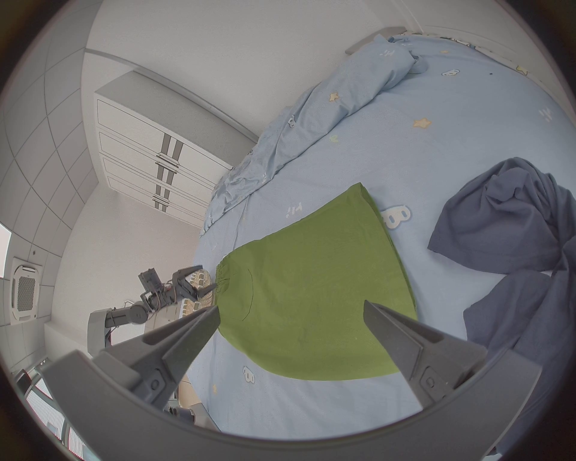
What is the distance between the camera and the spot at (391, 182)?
214 mm
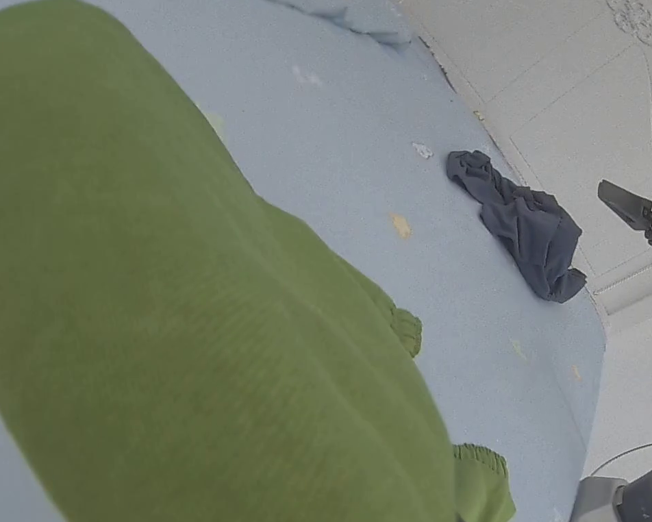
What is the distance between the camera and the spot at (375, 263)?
342 mm
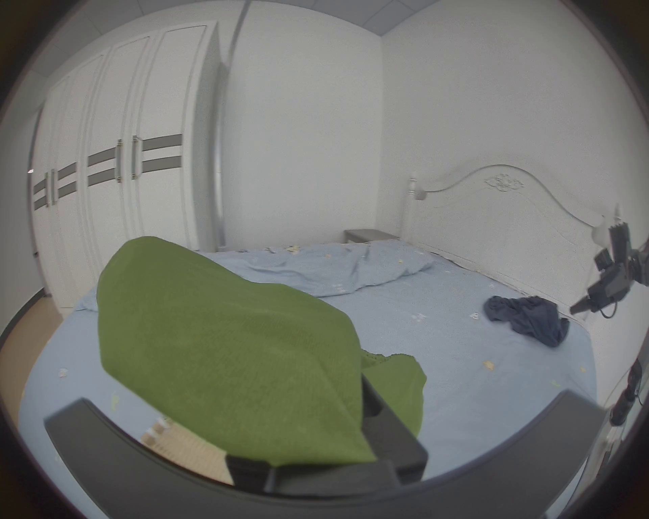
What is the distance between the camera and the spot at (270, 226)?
1481 mm
